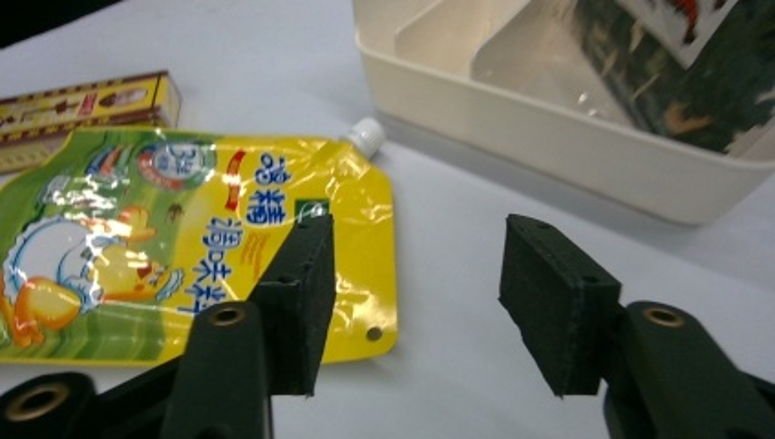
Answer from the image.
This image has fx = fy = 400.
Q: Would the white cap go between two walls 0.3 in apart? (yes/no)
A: No.
